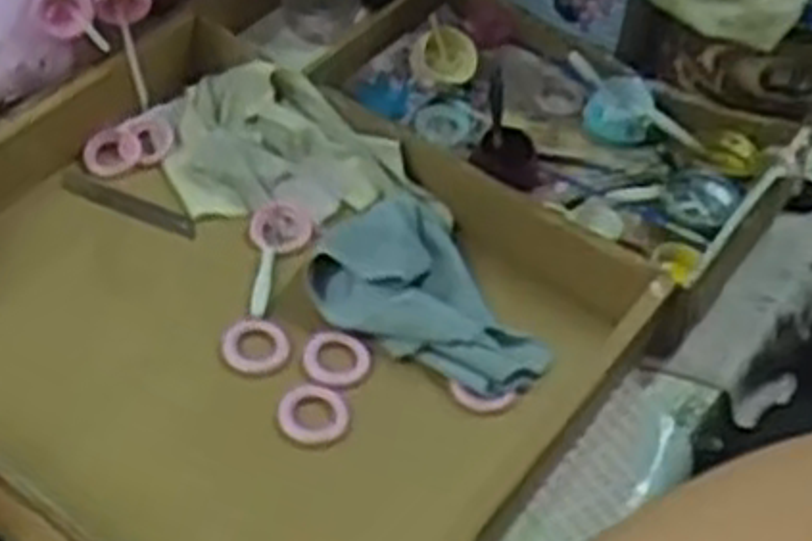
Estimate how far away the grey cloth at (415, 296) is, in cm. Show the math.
Opposite edges: (347, 216), (493, 398)
Actual span ≈ 13.8 cm
Span in the image = √((493 − 347)² + (398 − 216)²) = 233 px
Focal length ≈ 1330 px
Depth = focal length × actual span / span in the image = 1330 × 13.8 / 233 = 78.8 cm
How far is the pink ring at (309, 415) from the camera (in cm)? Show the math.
Opposite edges: (276, 415), (351, 415)
Actual span ≈ 4.1 cm
Span in the image = 351 − 276 = 75 px
Depth = focal length × actual span / span in the image = 1330 × 4.1 / 75 = 72.7 cm
